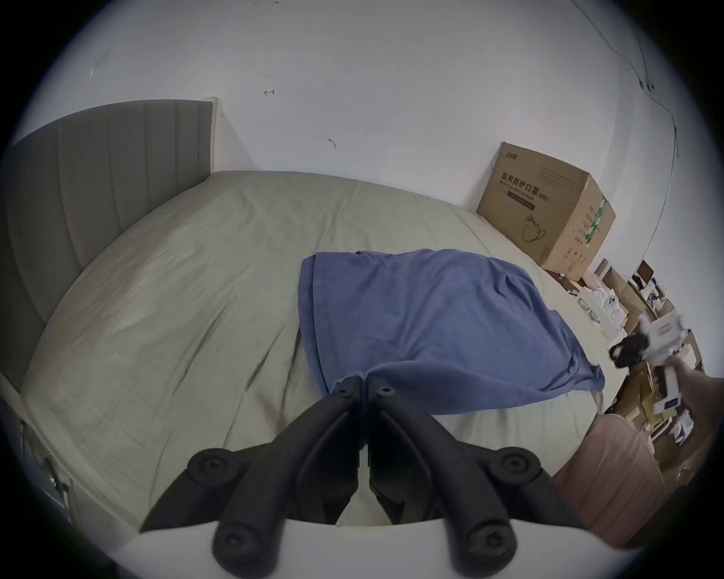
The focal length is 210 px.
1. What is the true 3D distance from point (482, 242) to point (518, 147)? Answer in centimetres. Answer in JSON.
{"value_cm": 75.0}
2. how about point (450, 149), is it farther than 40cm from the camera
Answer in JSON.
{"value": true}
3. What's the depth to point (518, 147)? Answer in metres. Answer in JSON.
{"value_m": 0.788}
